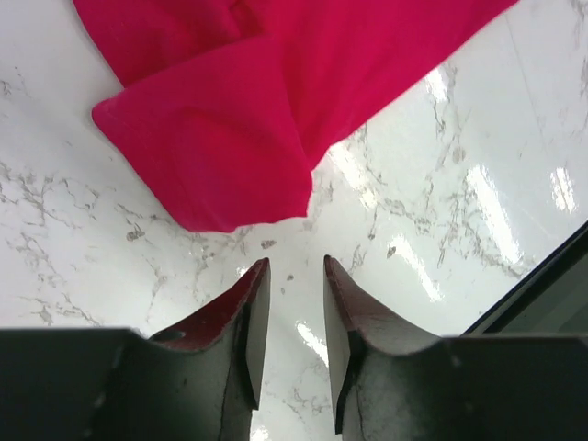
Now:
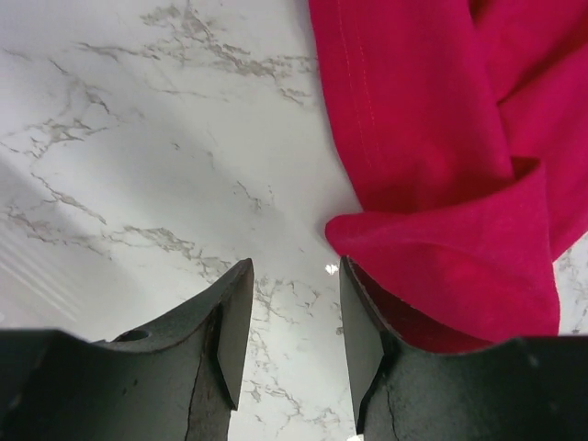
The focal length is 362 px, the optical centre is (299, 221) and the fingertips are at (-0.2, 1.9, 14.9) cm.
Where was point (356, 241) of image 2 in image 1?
[122, 119]
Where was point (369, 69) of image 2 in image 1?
out of view
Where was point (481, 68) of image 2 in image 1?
out of view
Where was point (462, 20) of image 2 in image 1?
out of view
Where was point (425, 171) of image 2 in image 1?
[167, 39]
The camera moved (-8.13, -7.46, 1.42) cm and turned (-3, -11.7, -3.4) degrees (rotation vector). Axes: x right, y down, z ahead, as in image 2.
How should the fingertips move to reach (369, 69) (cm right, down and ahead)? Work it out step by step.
In image 1: out of view, so can't triangulate
Depth by eye ≈ 15.5 cm
Right of the camera = (x − centre x) × depth ÷ focal length = (369 − 299) × 15.5 ÷ 362 = 3.0 cm
Down from the camera = (y − centre y) × depth ÷ focal length = (69 − 221) × 15.5 ÷ 362 = -6.5 cm
From the fingertips = (right, down, depth) − fingertips = (3.0, -6.5, 15.5) − (-0.2, 1.9, 14.9) = (3.2, -8.4, 0.6) cm
If I closed now, would that point be between the fingertips? no
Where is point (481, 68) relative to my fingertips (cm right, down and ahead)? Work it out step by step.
In image 1: out of view, so can't triangulate
Depth by eye ≈ 13.7 cm
Right of the camera ≈ 7.0 cm
Down from the camera ≈ -5.9 cm
From the fingertips = (right, down, depth) − fingertips = (7.0, -5.9, 13.7) − (-0.2, 1.9, 14.9) = (7.2, -7.8, -1.2) cm
If I closed now, would that point be between the fingertips? no
